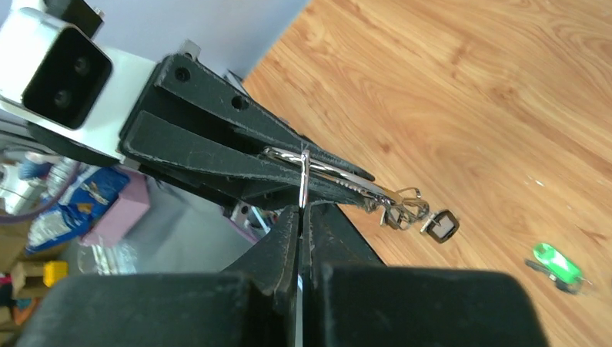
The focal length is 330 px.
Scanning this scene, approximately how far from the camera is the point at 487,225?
1.361ft

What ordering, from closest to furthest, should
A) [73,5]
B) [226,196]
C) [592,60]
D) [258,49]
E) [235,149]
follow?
1. [73,5]
2. [235,149]
3. [226,196]
4. [592,60]
5. [258,49]

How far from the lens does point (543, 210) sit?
38.9 cm

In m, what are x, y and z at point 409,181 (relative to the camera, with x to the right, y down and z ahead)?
(0.148, 0.012, 0.477)

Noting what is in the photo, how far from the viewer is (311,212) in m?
0.128

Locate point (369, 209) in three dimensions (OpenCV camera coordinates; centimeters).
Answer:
(3.3, 1.9, 17.3)

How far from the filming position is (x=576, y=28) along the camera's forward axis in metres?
0.412

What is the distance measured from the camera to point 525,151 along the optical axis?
411 mm

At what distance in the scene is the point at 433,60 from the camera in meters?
0.499

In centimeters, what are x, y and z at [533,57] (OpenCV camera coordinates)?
(29.5, -15.1, 42.9)

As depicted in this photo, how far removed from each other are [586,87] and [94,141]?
1.655ft

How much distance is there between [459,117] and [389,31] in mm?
196

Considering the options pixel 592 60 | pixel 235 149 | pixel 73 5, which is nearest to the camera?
pixel 73 5

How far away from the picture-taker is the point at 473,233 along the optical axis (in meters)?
0.422

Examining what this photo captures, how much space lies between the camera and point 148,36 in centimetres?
59.5

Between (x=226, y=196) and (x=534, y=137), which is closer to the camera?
(x=226, y=196)

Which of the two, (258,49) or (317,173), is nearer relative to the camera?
(317,173)

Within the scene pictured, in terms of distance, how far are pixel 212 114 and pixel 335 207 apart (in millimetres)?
375

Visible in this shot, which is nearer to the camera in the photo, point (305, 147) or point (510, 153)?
point (305, 147)

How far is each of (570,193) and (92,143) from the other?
466 millimetres

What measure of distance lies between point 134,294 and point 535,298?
0.459m

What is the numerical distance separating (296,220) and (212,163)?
7.3 centimetres

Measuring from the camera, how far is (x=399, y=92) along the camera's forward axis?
0.515 metres
